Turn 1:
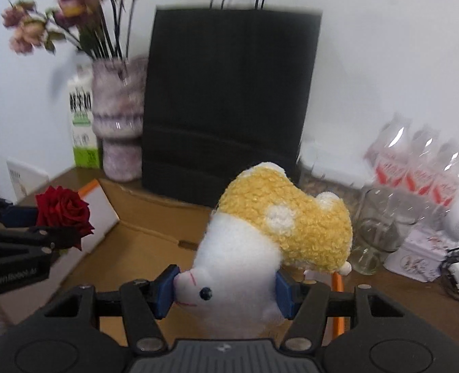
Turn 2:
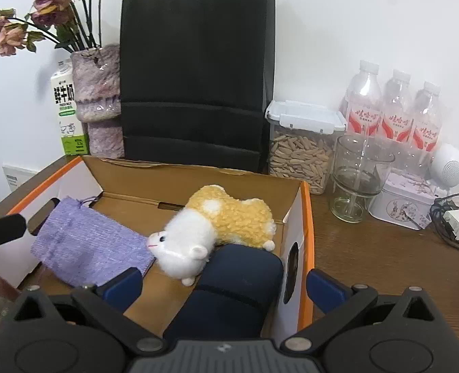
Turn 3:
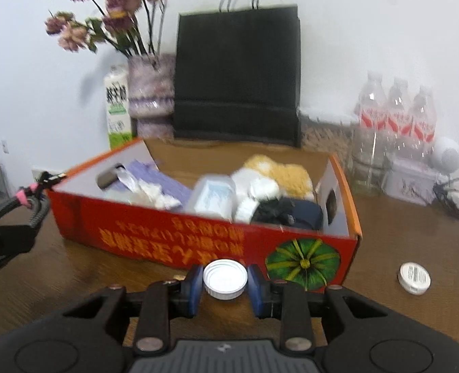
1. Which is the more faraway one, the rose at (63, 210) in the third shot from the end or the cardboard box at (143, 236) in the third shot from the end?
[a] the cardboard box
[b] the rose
a
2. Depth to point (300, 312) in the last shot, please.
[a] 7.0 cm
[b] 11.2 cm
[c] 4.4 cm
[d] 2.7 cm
a
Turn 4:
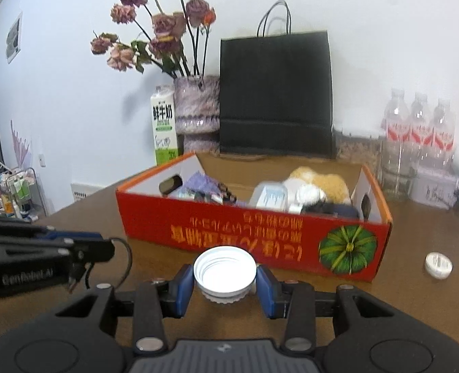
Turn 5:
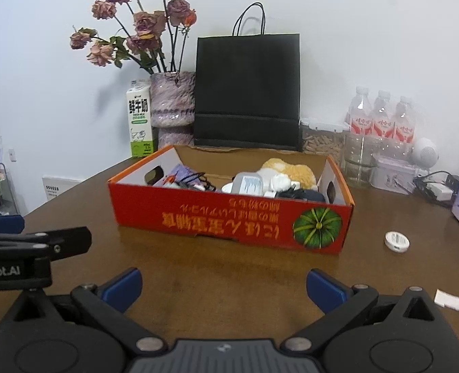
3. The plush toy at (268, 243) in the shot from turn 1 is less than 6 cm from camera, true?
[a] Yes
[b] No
b
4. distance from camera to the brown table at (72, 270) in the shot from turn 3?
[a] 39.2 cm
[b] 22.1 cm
b
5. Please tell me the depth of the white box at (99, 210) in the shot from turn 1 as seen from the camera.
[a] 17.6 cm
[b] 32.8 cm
b
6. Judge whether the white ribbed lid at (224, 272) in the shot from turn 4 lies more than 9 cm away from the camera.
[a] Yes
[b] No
a
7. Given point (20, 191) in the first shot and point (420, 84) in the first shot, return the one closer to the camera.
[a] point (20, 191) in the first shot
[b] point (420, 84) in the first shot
b
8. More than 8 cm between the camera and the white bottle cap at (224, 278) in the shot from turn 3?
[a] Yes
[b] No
a
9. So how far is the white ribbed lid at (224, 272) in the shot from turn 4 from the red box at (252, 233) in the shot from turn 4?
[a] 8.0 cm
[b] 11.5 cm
b
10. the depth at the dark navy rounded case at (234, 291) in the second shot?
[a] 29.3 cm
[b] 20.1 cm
b
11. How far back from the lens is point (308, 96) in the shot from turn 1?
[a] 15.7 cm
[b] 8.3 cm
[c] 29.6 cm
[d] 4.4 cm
c
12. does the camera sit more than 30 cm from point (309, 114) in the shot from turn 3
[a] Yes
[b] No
a
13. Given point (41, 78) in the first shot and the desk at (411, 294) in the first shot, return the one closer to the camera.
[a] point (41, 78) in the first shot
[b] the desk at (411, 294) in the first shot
b
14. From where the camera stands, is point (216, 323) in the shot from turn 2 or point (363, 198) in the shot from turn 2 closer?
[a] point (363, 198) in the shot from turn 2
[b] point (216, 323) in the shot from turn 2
b
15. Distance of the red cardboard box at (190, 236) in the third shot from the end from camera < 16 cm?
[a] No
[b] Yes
a
